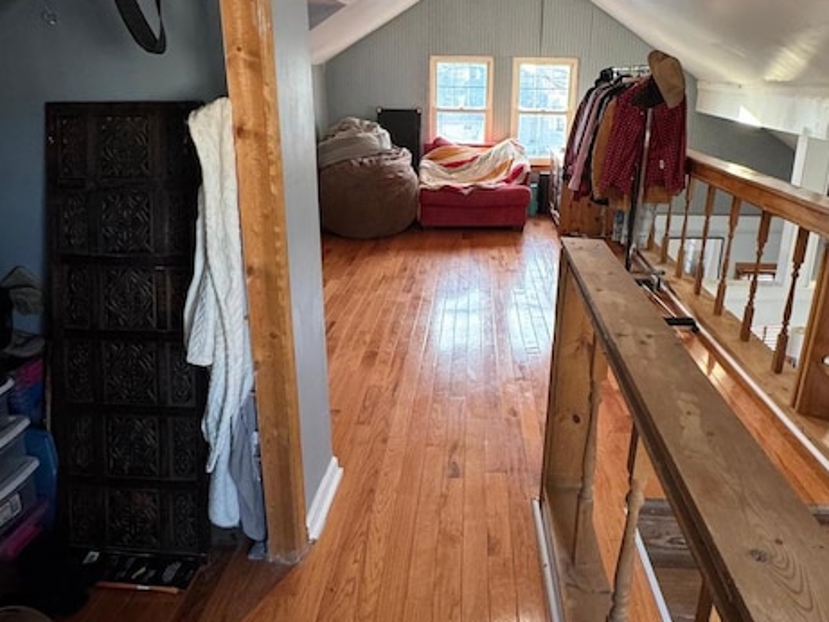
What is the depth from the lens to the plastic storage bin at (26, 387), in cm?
188.1
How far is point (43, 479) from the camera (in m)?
1.910
